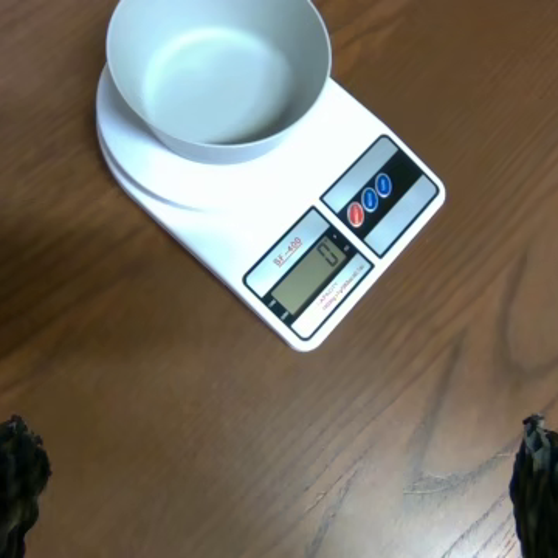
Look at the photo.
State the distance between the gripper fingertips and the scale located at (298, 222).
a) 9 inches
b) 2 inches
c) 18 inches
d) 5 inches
a) 9 inches

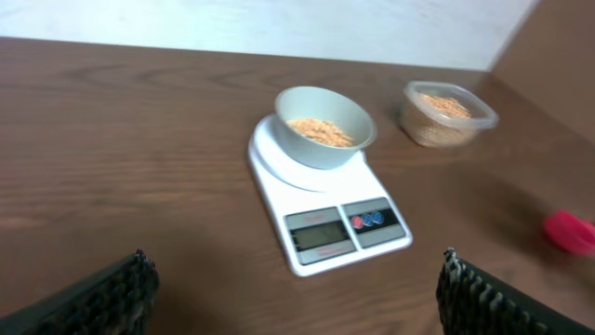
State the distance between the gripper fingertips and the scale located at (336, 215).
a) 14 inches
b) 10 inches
b) 10 inches

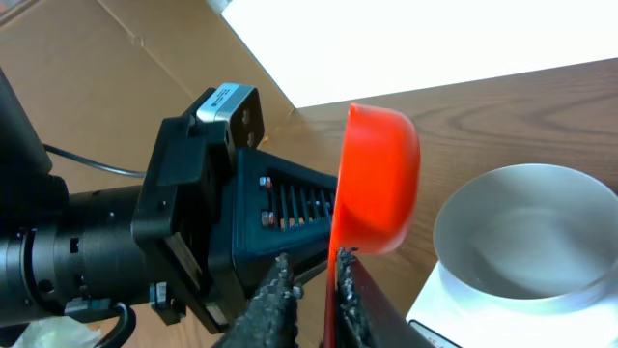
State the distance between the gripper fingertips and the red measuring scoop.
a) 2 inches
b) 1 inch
a) 2 inches

